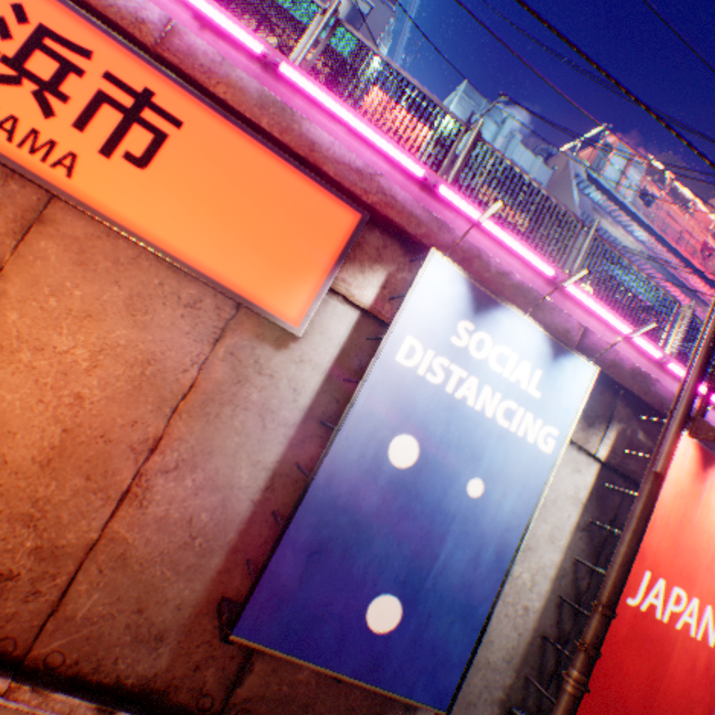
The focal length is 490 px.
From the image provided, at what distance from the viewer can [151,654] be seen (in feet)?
16.7

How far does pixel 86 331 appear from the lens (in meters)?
4.89

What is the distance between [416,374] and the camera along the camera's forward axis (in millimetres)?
5271

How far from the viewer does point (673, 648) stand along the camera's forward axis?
6.49 m

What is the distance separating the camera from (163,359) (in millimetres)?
5111

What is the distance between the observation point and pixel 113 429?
496 centimetres

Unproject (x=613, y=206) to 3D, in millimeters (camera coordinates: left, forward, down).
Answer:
(-14079, 26033, -8313)

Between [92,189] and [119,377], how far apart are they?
183 centimetres

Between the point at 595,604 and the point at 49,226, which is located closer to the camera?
the point at 49,226

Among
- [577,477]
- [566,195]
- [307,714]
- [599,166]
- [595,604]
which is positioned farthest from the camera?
[599,166]

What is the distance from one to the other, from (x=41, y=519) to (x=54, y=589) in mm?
687

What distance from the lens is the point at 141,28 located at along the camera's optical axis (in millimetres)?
4814

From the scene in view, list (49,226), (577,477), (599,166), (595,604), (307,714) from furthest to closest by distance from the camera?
(599,166), (577,477), (307,714), (595,604), (49,226)

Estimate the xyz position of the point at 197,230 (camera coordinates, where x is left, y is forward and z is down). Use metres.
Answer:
(1.64, 5.05, -1.31)

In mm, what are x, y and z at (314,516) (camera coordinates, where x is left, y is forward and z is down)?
(417, 4933, 1573)

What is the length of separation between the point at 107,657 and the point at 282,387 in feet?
10.2

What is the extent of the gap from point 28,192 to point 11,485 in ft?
9.05

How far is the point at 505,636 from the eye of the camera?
6.44 m

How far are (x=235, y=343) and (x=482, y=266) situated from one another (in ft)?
10.3

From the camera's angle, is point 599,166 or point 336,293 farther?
point 599,166

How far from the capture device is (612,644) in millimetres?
6152

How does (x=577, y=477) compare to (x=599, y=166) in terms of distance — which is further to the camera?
(x=599, y=166)

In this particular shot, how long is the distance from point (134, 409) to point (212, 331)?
1.09m
